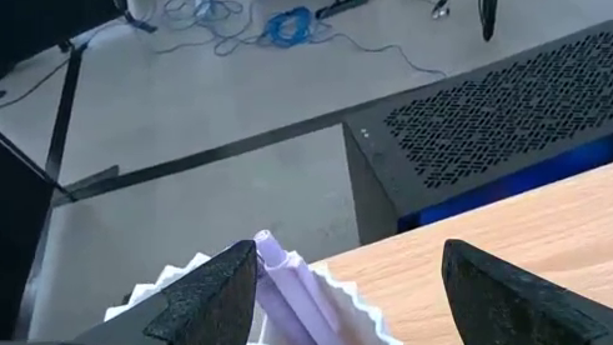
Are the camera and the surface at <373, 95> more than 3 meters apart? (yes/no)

No.

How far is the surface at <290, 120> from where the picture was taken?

It's roughly 1.61 meters from the lens.

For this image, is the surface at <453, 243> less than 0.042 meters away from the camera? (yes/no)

No.

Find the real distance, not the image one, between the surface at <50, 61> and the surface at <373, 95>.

roughly 1.85 meters

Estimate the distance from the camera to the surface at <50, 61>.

Close to 2.29 meters.

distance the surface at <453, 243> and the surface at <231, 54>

1.99 meters or so.

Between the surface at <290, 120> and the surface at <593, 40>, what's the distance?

That's roughly 1.04 meters.

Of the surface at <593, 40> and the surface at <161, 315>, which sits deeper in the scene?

Farther: the surface at <593, 40>

